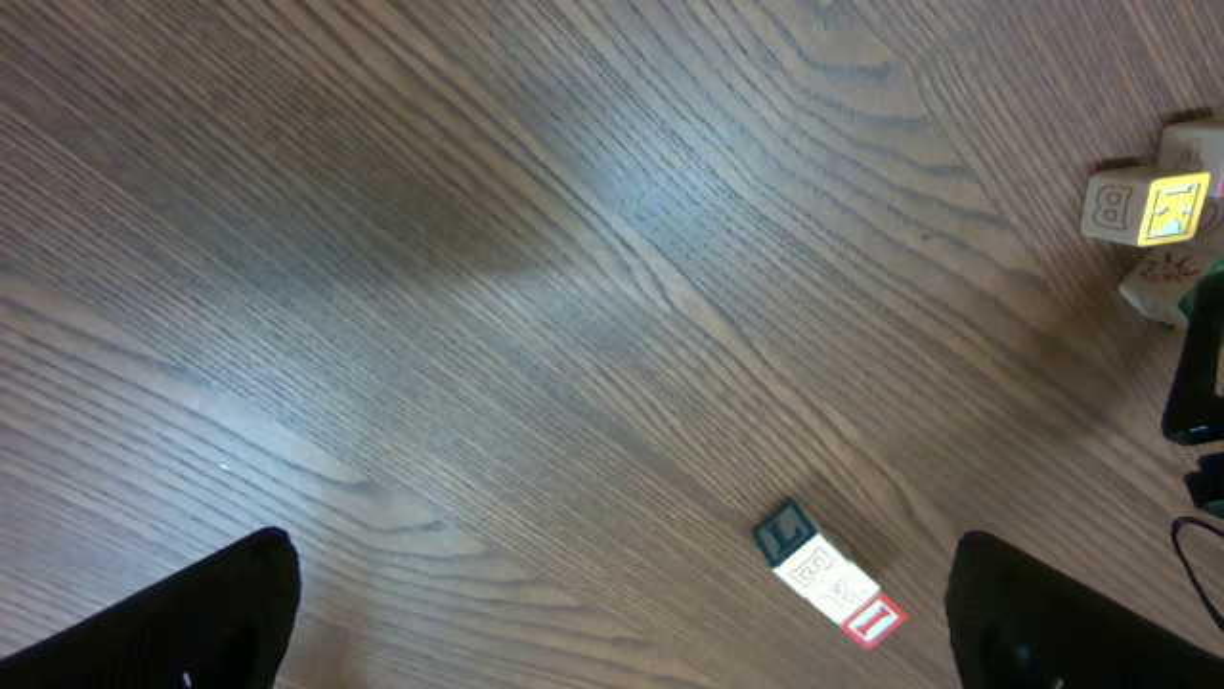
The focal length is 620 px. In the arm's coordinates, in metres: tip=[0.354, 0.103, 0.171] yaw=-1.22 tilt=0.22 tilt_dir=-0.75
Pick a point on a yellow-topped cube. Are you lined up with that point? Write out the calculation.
Yellow-topped cube: pixel (1144, 201)
Where the gripper would land: (528, 278)
Error right in the picture ≈ 0.264 m
Error up in the picture ≈ 0.033 m
Picture right, in the arm's axes = (cos(yaw), sin(yaw)) = (cos(-1.22), sin(-1.22)) = (0.344, -0.939)
Picture up, in the arm's axes = (-sin(yaw), cos(yaw)) = (0.939, 0.344)
Move = error right × picture right + error up × picture up = 0.264 × (0.344, -0.939) + 0.033 × (0.939, 0.344) = (0.122, -0.237) m
New position = tip + move = (0.354, 0.103) + (0.122, -0.237) = (0.476, -0.134) m
Length of the move = √(0.122² + (-0.237)²) = 0.267 m
Lined up (within 0.02 m)? 0.267 ≥ 0.02, so no
